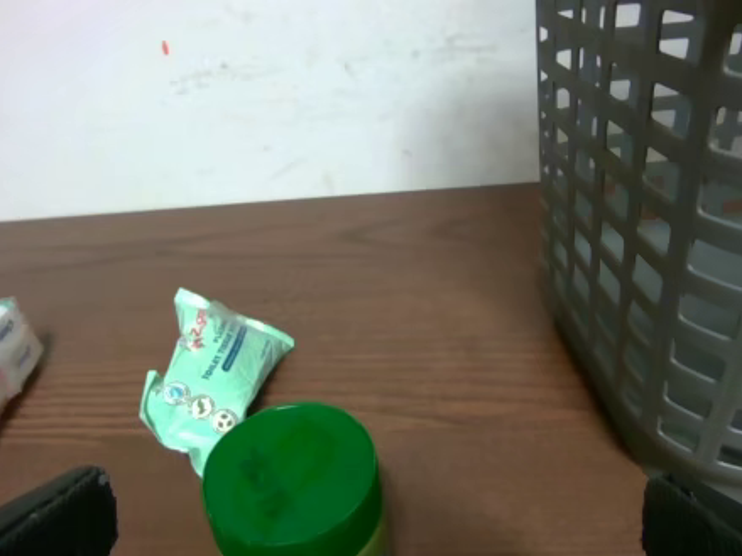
Q1. Which side of centre would the mint-green sachet @ (230, 348) appear on in a copy of this photo wrongly mirrored left-to-right twice, right or left?
A1. left

Q2. To slide the mint-green sachet @ (230, 348) away from the centre of the photo, which side of it should I push, right or left?
A2. right

